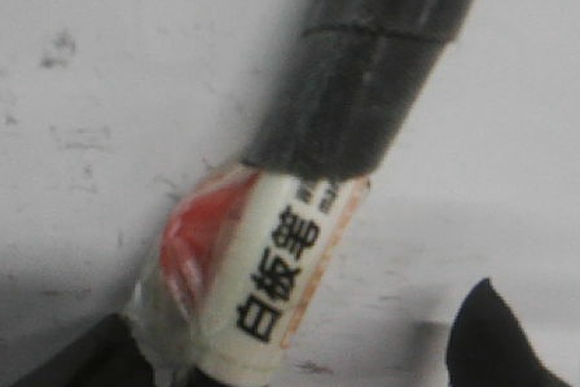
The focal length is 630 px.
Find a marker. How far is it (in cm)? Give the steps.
Pixel: (246, 246)
Edges: (203, 182), (332, 249)
Size in the image = √((332 - 203)² + (249 - 182)²) = 145 px
Real size ≈ 2.5 cm
Distance from the camera = focal length · real size / size in the image = 630 · 2.5 / 145 = 10.9 cm
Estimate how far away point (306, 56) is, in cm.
9.5
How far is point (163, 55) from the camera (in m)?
0.105
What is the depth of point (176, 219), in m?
0.106
